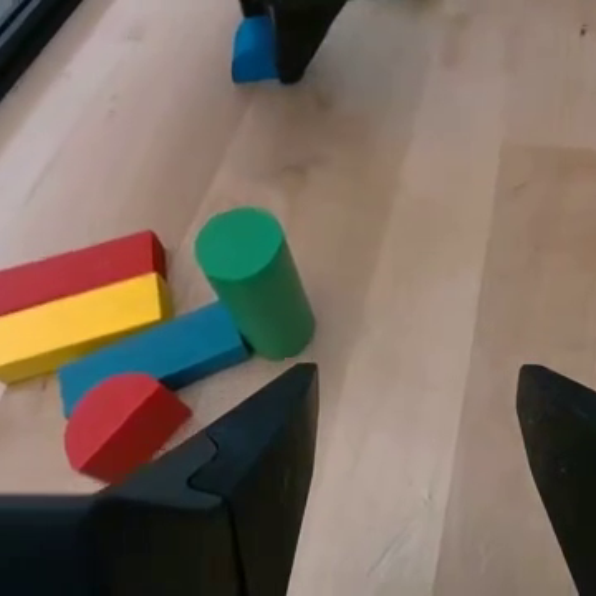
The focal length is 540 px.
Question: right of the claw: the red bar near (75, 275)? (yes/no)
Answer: No.

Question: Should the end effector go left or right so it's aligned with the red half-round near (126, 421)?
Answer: I'd say left.

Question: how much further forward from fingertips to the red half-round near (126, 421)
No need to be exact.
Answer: 6 centimetres forward.

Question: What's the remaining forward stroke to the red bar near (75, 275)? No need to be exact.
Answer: Still 13 centimetres.

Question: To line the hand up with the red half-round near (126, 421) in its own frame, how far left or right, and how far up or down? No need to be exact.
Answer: Go 9 centimetres left and 5 centimetres down.

